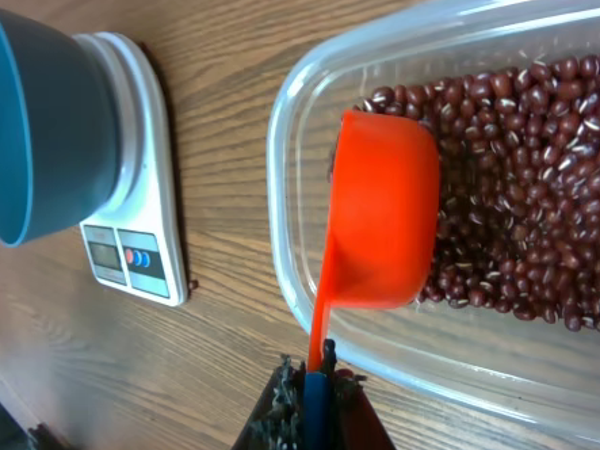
How big is the depth gap between point (447, 286) and point (534, 42), in metres? Answer in JSON. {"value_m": 0.049}
How big is the depth gap between point (193, 34) and point (444, 52), in metres? Answer in JSON. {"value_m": 0.180}
How big is the depth gap between point (77, 198) and point (508, 73), in metres? Answer in JSON. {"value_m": 0.167}
